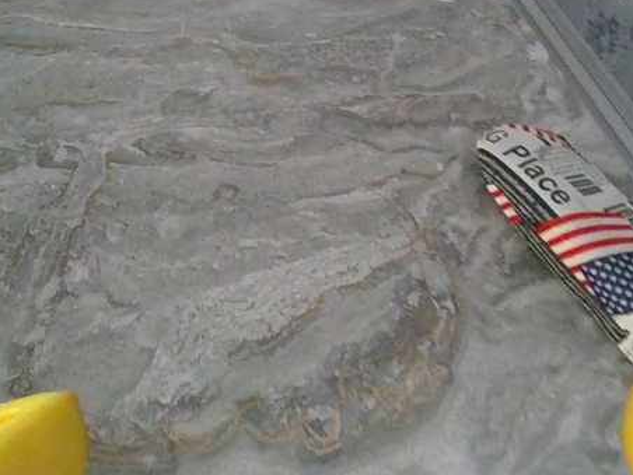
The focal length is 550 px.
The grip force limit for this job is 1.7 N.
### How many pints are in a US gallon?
8 US pints

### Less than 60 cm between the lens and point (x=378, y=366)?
yes

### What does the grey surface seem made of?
Stone, possibly marble

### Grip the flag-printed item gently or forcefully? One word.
Gently

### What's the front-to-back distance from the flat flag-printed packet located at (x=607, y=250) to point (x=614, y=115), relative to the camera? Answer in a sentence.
The distance from the camera to point (x=614, y=115) minus the distance to the flat flag-printed packet located at (x=607, y=250) comes out to 9.7 cm.

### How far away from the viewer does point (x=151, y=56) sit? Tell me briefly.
The scene depth at point (x=151, y=56) is 36.9 cm.

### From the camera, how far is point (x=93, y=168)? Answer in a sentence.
The distance from the camera to point (x=93, y=168) comes out to 32.4 cm.

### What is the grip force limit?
The grip force limit is 1.7 N.

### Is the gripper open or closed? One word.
Open

